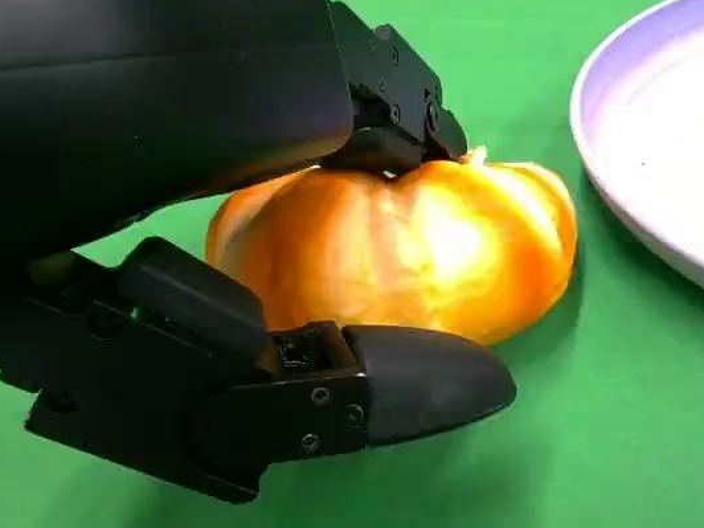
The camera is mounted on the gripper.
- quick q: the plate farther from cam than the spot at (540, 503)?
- Yep
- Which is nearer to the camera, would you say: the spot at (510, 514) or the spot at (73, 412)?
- The spot at (73, 412) sits closer.
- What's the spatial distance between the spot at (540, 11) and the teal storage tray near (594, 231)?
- This photo doesn't show any teal storage tray.
